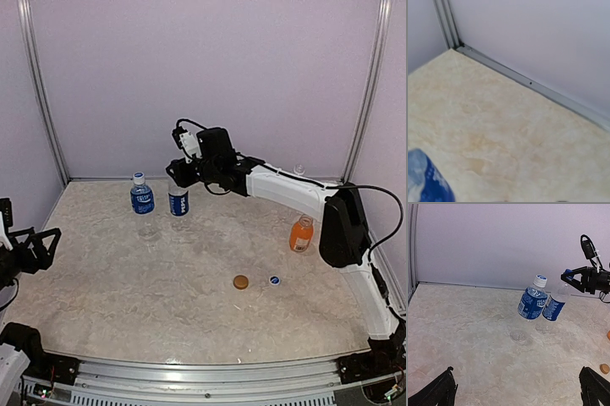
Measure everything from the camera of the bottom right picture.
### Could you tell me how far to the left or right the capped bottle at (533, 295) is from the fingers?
right 4.6 cm

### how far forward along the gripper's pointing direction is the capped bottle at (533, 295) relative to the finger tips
27.7 cm

